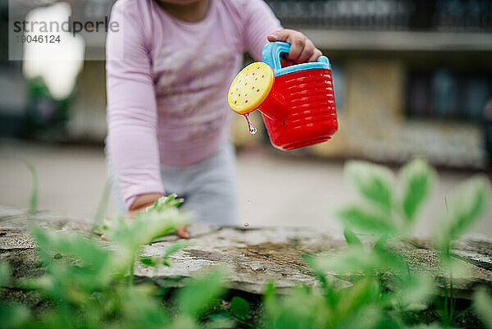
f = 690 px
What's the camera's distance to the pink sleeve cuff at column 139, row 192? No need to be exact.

Roughly 1.07 m.

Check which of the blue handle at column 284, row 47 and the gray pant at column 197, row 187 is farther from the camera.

The gray pant.

